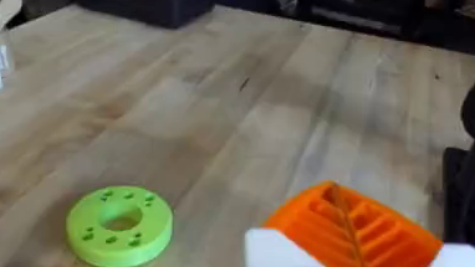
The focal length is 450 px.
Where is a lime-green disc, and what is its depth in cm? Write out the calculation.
Position in the image: (118, 225)
Edges: (66, 227), (172, 227)
Size in the image = 172 − 66 = 106 px
True size ≈ 8.8 cm
Depth = focal length × true size / size in the image = 450 × 8.8 / 106 = 37.4 cm
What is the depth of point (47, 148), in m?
0.502
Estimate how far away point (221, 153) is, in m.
0.523
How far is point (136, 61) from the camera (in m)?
0.715
